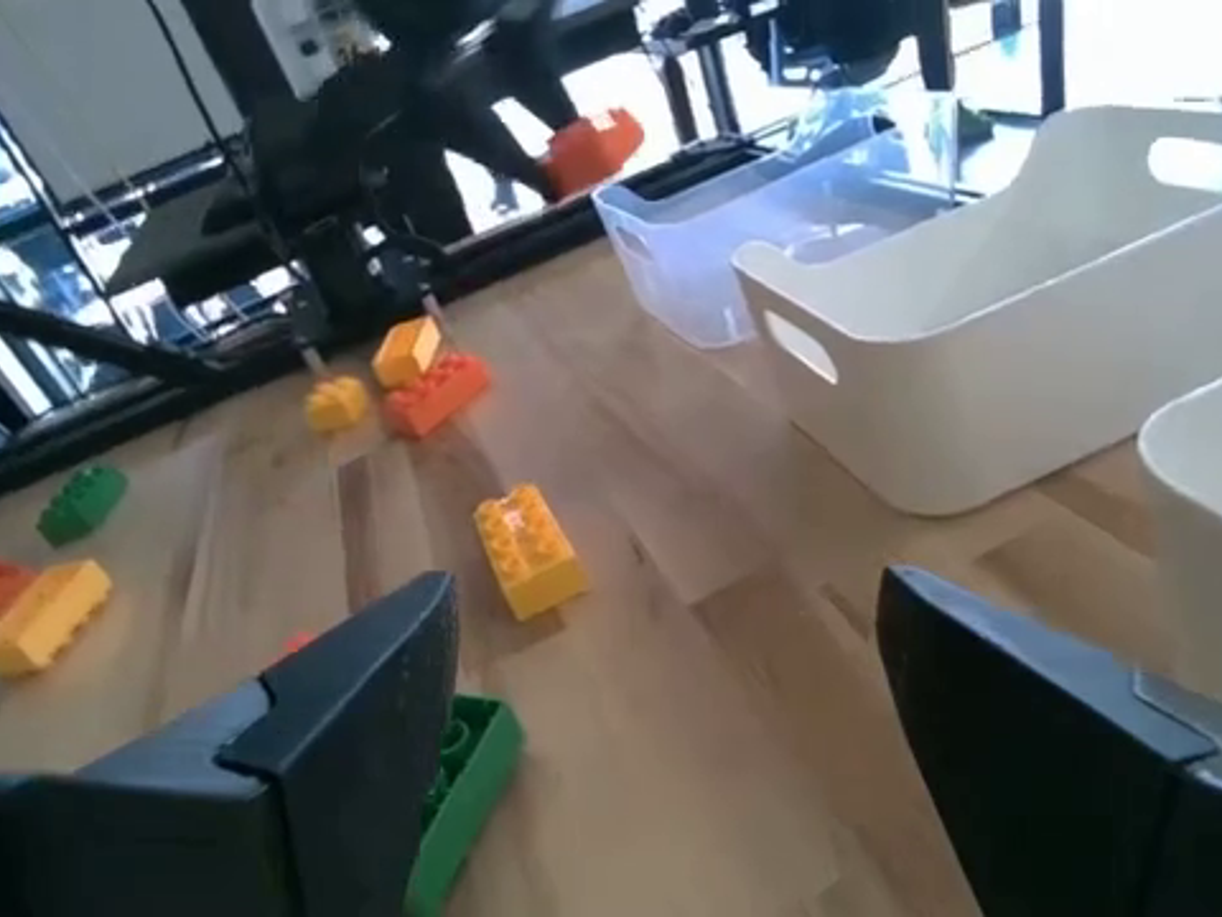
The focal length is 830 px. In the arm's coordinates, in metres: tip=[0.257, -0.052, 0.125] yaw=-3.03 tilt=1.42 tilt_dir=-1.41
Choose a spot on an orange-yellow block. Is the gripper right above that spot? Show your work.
Orange-yellow block: at (523, 538)
Spot straight below the gripper: below the image
Gap right in the image ≈ -0.083 m
Gap up in the image ≈ 0.203 m
Image right, in the arm's axes = (cos(yaw), sin(yaw)) = (cos(-3.03), sin(-3.03)) = (-0.994, -0.111)
Image up, in the arm's axes = (-sin(yaw), cos(yaw)) = (0.111, -0.994)
Move = gap right × image right + gap up × image up = -0.083 × (-0.994, -0.111) + 0.203 × (0.111, -0.994) = (0.105, -0.193) m
Target = tip + move = (0.257, -0.052) + (0.105, -0.193) = (0.362, -0.245) m
Length of the move = √(0.105² + (-0.193)²) = 0.220 m
Lined up (within 0.02 m)? 0.220 ≥ 0.02, so no
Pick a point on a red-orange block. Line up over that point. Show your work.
Red-orange block: at (444, 390)
Spot straight below the gripper: below the image
Gap right in the image ≈ -0.152 m
Gap up in the image ≈ 0.391 m
Image right, in the arm's axes = (cos(yaw), sin(yaw)) = (cos(-3.03), sin(-3.03)) = (-0.994, -0.111)
Image up, in the arm's axes = (-sin(yaw), cos(yaw)) = (0.111, -0.994)
Move = gap right × image right + gap up × image up = -0.152 × (-0.994, -0.111) + 0.391 × (0.111, -0.994) = (0.194, -0.372) m
Target = tip + move = (0.257, -0.052) + (0.194, -0.372) = (0.451, -0.424) m
Length of the move = √(0.194² + (-0.372)²) = 0.420 m
Lined up before moving (within 0.02 m)? 0.420 ≥ 0.02, so no
